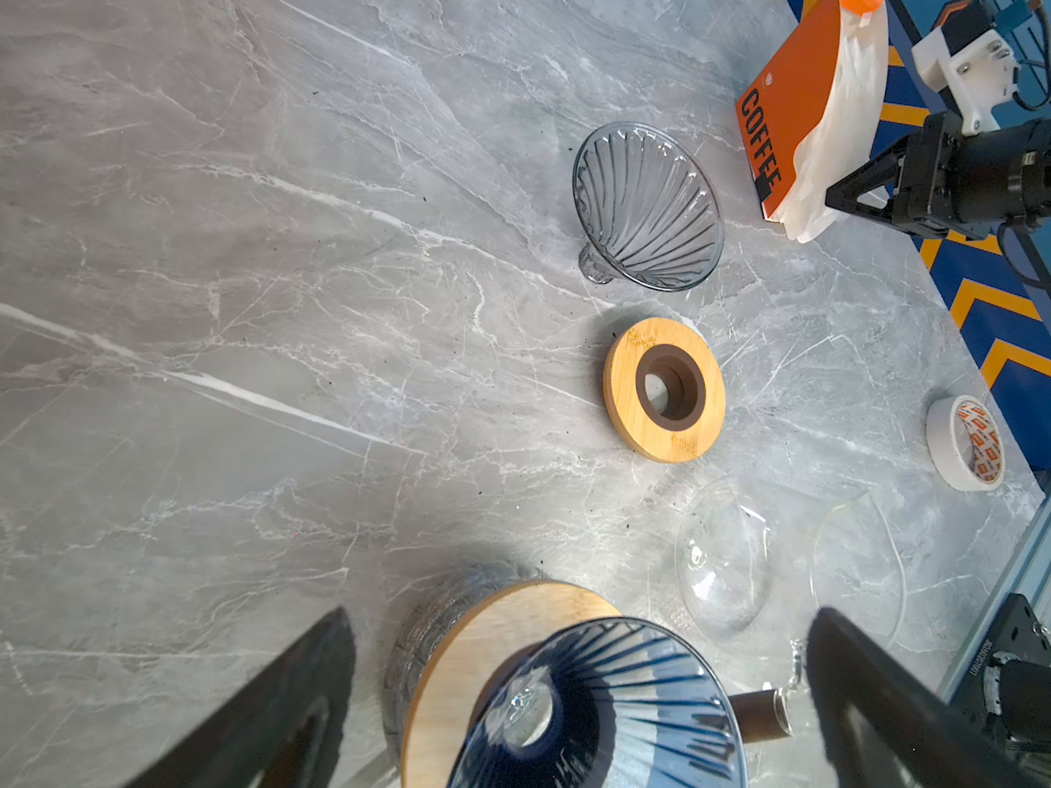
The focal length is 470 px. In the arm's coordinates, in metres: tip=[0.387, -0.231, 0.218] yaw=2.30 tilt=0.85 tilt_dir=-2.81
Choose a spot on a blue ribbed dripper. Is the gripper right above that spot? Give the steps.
Blue ribbed dripper: at (605, 713)
Spot straight below the gripper: (437, 567)
Gap right in the image ≈ 0.053 m
Gap up in the image ≈ -0.044 m
Image right, in the arm's axes = (cos(yaw), sin(yaw)) = (cos(2.30), sin(2.30)) = (-0.666, 0.746)
Image up, in the arm's axes = (-sin(yaw), cos(yaw)) = (-0.746, -0.666)
Move = gap right · image right + gap up · image up = 0.053 · (-0.666, 0.746) + (-0.044) · (-0.746, -0.666) = (-0.002, 0.069) m
New position = tip + move = (0.387, -0.231) + (-0.002, 0.069) = (0.385, -0.162) m
Length of the move = √((-0.002)² + 0.069²) = 0.069 m
Lined up (within 0.02 m)? 0.069 ≥ 0.02, so no
